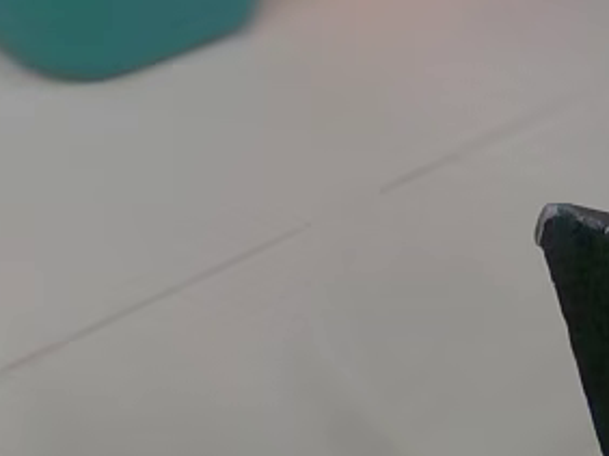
**Question:** What's the camera depth reading for the spot at pixel <158, 262>?
**Answer:** About 31.9 cm.

**Question:** What's the camera depth reading for the spot at pixel <579, 212>?
**Answer:** About 9.8 cm.

**Question:** What's the camera depth reading for the spot at pixel <102, 74>?
**Answer:** About 40.6 cm.

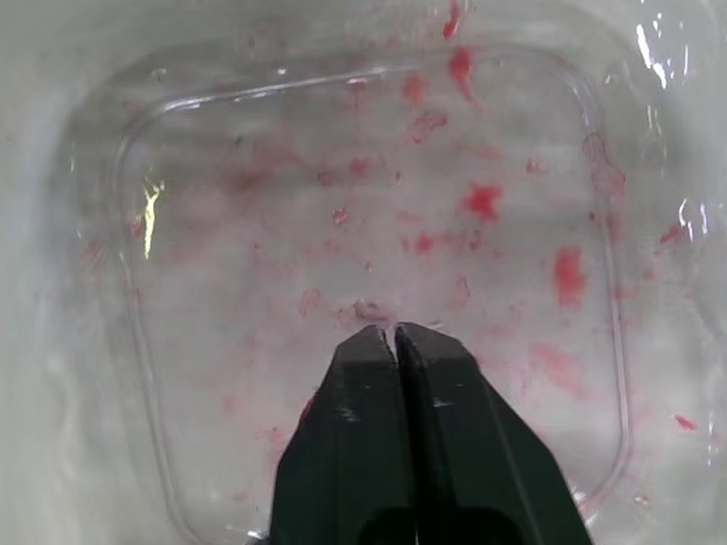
**Question:** What's the camera depth reading for the spot at pixel <383, 138>?
**Answer:** About 12.2 cm.

**Question:** What's the camera depth reading for the spot at pixel <146, 496>?
**Answer:** About 12.5 cm.

**Question:** What's the camera depth reading for the spot at pixel <251, 95>?
**Answer:** About 12.1 cm.

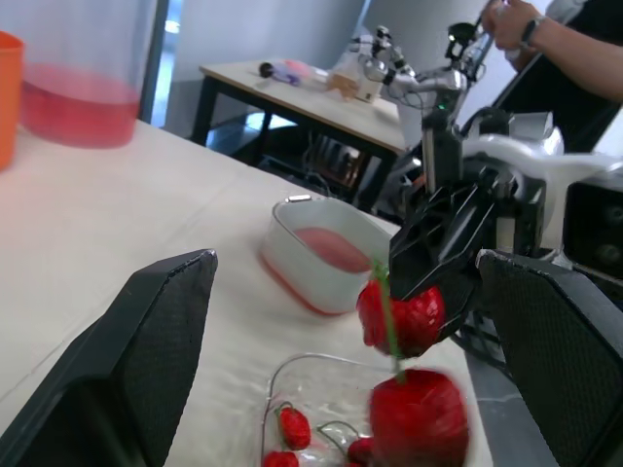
**Question:** What's the camera depth reading for the spot at pixel <285, 430>?
**Answer:** About 28.8 cm.

**Question:** What's the camera depth reading for the spot at pixel <547, 341>?
**Answer:** About 7.2 cm.

**Question:** What's the camera depth reading for the spot at pixel <497, 292>?
**Answer:** About 9.3 cm.

